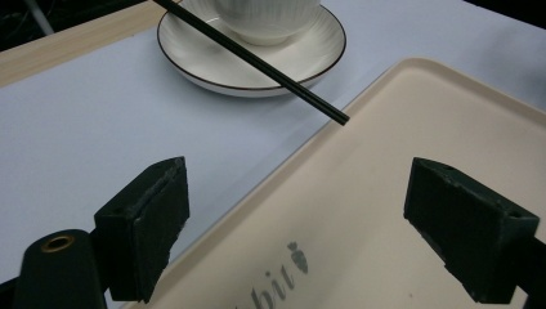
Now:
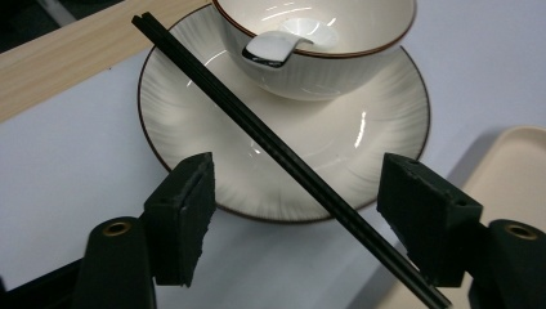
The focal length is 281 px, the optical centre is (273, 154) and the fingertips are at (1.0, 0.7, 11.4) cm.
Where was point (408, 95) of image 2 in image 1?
[334, 38]
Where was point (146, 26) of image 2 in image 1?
[160, 1]
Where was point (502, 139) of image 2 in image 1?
[397, 67]
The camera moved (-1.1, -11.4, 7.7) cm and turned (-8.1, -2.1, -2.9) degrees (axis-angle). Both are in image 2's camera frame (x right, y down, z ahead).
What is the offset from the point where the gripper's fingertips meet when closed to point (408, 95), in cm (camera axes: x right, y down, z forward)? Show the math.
In image 1: (334, 38)
Lens distortion: small
Without the rotation = (334, 38) rotated by (8.1, 2.1, 2.9) degrees = (357, -9)
Parallax in y = -9 - 95 = -104 px
Pixels from centre = -9 - 154 = -163 px
Depth = (focal length × move down - pixels from centre × move ahead) / parallax = (281 × (-11.4) - (-163) × 7.7) / (-104) = (-3203.4 - (-1255.1)) / (-104) = -1948.3 / (-104) = 18.7 cm
Right of the camera = (x - centre x) × depth / focal length = (408 - 273) × 18.7 / 281 = 9.0 cm
Down from the camera = (y - centre y) × depth / focal length = (95 - 154) × 18.7 / 281 = -3.9 cm
From the fingertips = (right, down, depth) - fingertips = (9.0, -3.9, 18.7) - (1.0, 0.7, 11.4) = (8.0, -4.6, 7.3) cm
If I closed now, would that point be between the fingertips? no
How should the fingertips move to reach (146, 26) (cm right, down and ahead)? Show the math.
In image 1: (160, 1)
Lens distortion: small
Without the rotation = (160, 1) rotated by (8.1, 2.1, 2.9) degrees = (171, -58)
Parallax in y = -58 - 26 = -84 px
Pixels from centre = -58 - 154 = -212 px
Depth = (focal length × move down - pixels from centre × move ahead) / parallax = (281 × (-11.4) - (-212) × 7.7) / (-84) = (-3203.4 - (-1632.4)) / (-84) = -1571 / (-84) = 18.7 cm
Right of the camera ≈ -8.6 cm
Down from the camera ≈ -8.7 cm
From the fingertips = (right, down, depth) - fingertips = (-8.6, -8.7, 18.7) - (1.0, 0.7, 11.4) = (-9.6, -9.4, 7.3) cm
If I closed now, would that point be between the fingertips? no
